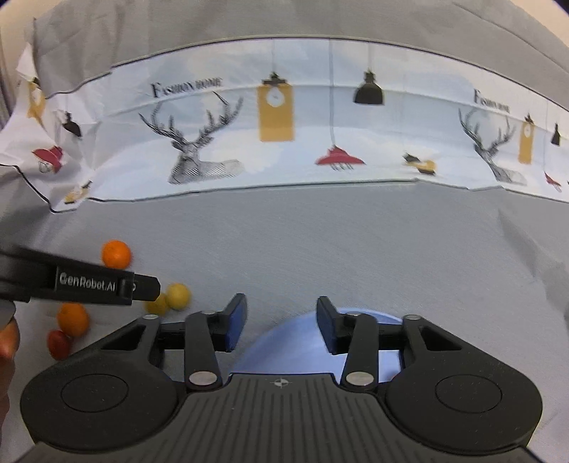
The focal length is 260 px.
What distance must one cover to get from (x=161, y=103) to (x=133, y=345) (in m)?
0.461

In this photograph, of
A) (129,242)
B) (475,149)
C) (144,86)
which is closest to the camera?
(129,242)

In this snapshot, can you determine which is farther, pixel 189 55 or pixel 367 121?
pixel 367 121

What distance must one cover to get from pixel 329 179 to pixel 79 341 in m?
0.390

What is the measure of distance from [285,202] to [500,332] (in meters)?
0.319

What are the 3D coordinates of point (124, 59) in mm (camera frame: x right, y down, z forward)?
(-280, -319, 334)

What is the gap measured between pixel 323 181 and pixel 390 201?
101mm

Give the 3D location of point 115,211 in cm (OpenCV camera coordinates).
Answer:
(-25.1, -4.1, 34.7)

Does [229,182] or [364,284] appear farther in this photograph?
[229,182]

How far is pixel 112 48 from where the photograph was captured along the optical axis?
12.54 inches

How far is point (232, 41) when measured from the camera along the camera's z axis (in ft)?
1.152

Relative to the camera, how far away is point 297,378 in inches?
2.24

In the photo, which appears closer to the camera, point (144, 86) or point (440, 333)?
point (440, 333)

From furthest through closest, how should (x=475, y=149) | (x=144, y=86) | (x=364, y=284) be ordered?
(x=475, y=149)
(x=144, y=86)
(x=364, y=284)

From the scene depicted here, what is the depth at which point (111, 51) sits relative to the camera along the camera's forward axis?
0.321 meters

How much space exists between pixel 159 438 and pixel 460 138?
2.025 ft

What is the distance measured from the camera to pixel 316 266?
28.5 centimetres

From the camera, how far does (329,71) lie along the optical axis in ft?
1.273

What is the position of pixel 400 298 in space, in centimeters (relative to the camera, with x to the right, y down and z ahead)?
(12.5, 6.2, 25.4)

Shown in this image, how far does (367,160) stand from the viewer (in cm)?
41.1

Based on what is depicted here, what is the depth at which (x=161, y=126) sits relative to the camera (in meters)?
0.433

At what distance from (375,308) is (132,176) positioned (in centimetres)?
42.0

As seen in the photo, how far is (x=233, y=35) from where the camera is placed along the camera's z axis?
34.4cm
